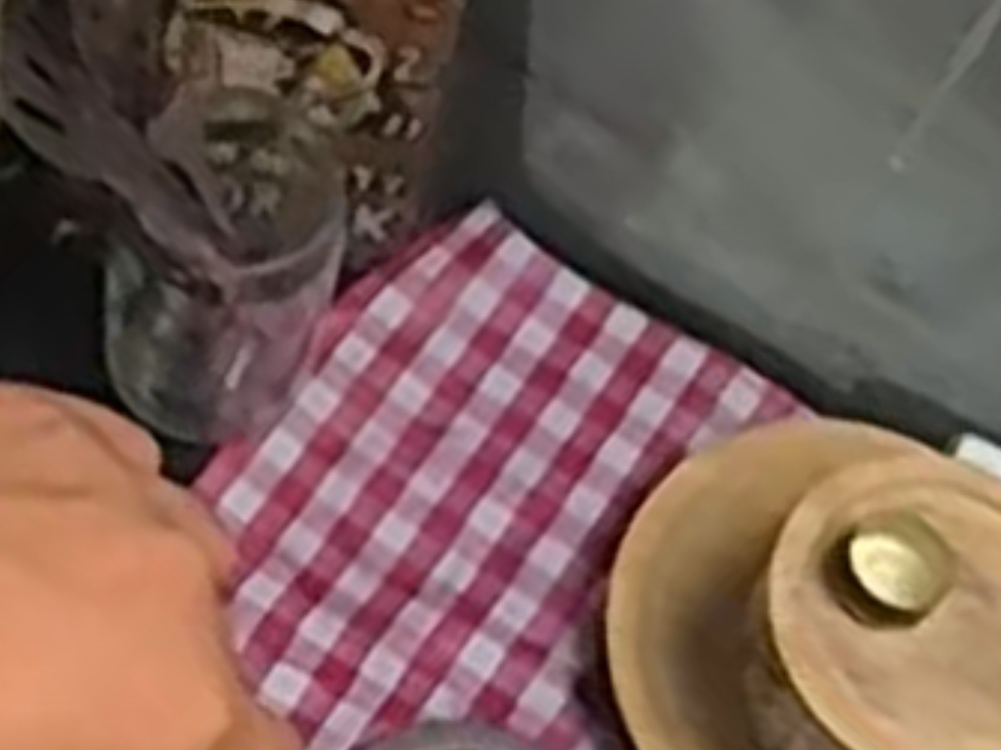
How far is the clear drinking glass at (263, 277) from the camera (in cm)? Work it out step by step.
Endpoints: (296, 106), (166, 444)
Actual span ≈ 12.2 cm
Span in pixels = √((296 − 166)² + (444 − 106)²) = 362 px
Focal length ≈ 2260 px
Depth = focal length × actual span ÷ span in pixels = 2260 × 12.2 ÷ 362 = 76.2 cm
